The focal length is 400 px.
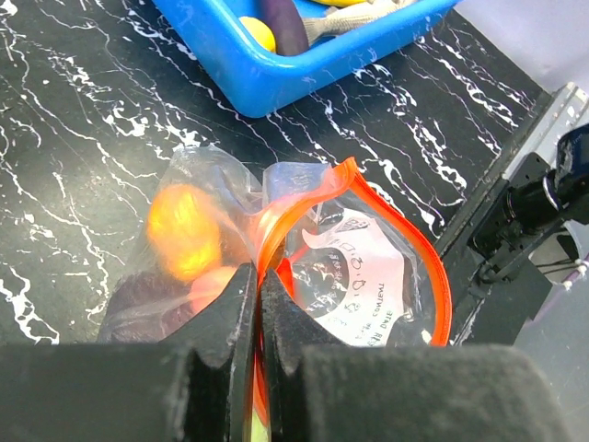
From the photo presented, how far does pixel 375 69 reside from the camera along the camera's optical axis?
0.539 meters

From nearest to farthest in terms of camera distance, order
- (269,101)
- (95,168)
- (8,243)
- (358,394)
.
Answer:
(358,394), (8,243), (95,168), (269,101)

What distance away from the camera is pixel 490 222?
501mm

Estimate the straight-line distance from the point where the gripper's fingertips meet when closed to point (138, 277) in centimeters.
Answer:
23.4

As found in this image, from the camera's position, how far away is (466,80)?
0.593 m

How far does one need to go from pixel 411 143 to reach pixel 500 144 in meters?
0.146

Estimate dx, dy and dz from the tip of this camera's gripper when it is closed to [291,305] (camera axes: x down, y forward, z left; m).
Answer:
(0.002, -0.045, -0.013)

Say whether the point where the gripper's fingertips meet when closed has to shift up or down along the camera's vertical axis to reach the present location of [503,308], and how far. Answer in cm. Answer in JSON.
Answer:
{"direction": "down", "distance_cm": 8.0}

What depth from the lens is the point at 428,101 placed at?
551mm

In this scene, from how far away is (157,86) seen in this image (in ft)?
1.378

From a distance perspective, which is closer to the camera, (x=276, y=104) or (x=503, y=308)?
(x=276, y=104)

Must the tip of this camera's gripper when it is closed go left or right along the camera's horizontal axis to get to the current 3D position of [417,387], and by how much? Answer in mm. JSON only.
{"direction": "right", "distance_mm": 23}

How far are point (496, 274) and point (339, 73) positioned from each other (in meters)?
0.294

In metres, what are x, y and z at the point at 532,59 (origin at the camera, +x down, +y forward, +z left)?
(-0.260, 0.668, -0.381)

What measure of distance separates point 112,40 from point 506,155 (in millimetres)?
521

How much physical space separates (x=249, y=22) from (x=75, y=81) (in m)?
0.187

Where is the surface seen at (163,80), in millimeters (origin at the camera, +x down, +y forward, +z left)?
(-153, 424, 143)

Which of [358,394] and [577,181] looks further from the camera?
[577,181]

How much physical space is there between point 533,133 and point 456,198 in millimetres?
199

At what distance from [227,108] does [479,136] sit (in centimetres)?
34.5

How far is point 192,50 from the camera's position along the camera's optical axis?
435 mm

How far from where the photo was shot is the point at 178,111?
41.7 cm

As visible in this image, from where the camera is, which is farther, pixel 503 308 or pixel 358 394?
pixel 503 308

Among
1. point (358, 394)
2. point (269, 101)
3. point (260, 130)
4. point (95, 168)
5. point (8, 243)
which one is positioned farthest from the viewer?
point (260, 130)

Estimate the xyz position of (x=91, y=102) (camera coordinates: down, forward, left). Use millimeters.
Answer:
(-120, 387, 206)

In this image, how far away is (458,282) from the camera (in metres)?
0.464

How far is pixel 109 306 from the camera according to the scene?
0.329m
